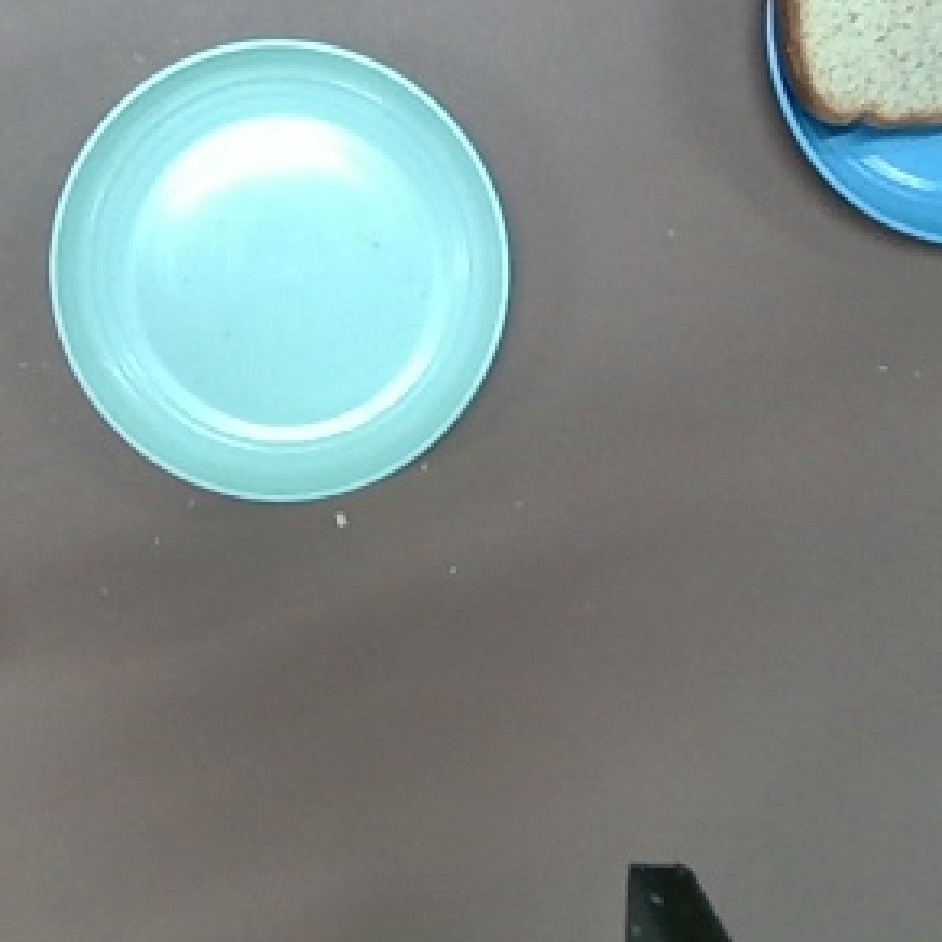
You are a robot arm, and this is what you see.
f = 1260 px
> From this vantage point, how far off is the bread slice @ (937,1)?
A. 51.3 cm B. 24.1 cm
A. 51.3 cm
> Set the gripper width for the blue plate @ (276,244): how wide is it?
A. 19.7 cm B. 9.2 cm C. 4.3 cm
A. 19.7 cm
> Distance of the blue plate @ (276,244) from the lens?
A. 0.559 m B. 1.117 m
A. 0.559 m
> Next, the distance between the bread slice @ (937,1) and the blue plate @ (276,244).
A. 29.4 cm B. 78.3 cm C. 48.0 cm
A. 29.4 cm
